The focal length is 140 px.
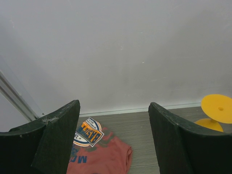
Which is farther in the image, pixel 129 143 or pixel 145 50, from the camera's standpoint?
pixel 129 143

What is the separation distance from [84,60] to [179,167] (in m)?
0.42

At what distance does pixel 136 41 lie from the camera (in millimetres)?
414

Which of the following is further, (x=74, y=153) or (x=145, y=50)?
(x=74, y=153)

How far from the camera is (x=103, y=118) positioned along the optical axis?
0.60 meters

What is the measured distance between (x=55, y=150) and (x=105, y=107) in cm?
53.2

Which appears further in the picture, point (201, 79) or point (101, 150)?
point (201, 79)

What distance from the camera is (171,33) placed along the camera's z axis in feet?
1.32

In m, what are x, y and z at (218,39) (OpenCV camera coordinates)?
(0.306, -0.144, 0.419)

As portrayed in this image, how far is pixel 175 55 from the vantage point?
0.45m

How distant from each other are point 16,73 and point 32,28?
0.619 ft

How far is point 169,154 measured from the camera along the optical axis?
0.09 m

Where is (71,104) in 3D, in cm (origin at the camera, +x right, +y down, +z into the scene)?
(-4.1, 1.5, 13.0)

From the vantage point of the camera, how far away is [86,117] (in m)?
0.62

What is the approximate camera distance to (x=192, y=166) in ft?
0.23

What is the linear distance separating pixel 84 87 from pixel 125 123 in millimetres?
216

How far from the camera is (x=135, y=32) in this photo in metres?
0.40
